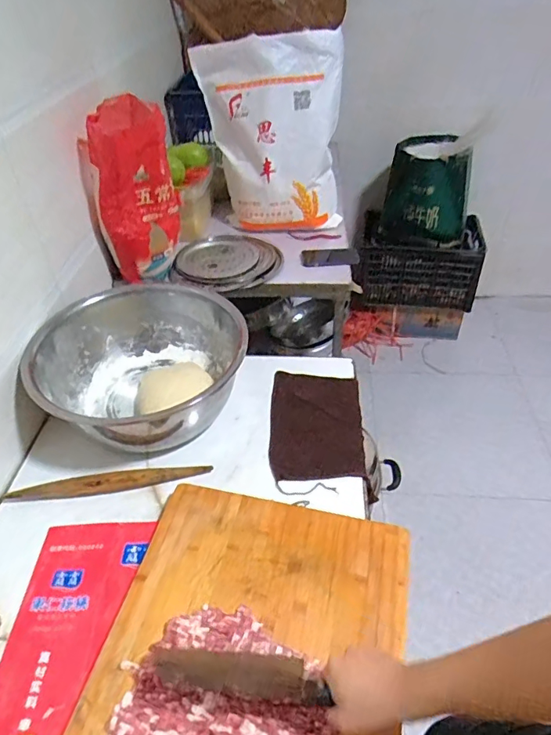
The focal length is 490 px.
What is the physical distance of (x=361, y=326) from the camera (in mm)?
2277

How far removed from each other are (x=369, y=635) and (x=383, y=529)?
5.92 inches

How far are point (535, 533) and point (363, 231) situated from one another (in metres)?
1.305

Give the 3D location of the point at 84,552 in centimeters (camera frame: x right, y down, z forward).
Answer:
(-28.8, 27.9, 73.8)

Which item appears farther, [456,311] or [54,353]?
[456,311]

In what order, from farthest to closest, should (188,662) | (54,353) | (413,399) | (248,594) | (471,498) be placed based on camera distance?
(413,399), (471,498), (54,353), (248,594), (188,662)

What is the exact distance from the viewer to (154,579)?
2.188 feet

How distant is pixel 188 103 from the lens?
5.862ft

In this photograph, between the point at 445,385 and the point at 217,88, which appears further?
the point at 445,385

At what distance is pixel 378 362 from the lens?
223.0cm

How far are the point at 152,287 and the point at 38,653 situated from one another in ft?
2.261

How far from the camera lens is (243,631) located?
61.4 centimetres

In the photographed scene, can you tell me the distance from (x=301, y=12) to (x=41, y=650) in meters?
2.200

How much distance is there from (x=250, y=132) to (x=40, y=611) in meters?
1.190

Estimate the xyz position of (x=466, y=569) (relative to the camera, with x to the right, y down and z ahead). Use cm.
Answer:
(56.3, 59.3, 143.7)

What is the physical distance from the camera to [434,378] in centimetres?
206.5

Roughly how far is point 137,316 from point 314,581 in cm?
67.2

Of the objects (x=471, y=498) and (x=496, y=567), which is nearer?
(x=496, y=567)

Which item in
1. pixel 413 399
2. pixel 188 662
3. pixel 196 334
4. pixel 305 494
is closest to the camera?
pixel 188 662

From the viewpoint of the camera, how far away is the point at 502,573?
1439mm

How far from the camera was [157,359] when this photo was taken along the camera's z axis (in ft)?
3.597

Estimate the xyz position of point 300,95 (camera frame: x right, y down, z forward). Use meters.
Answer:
(0.069, -0.732, 1.317)

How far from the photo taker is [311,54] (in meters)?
1.266
